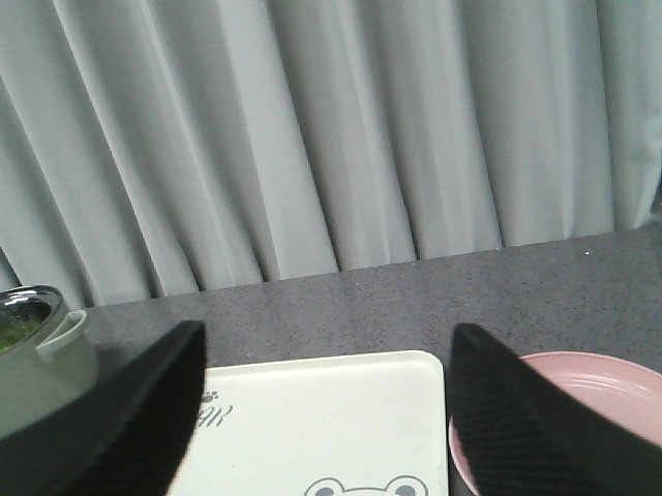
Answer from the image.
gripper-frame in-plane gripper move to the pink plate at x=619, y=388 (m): 0.26 right, 0.22 down
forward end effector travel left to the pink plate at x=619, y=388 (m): 0.27
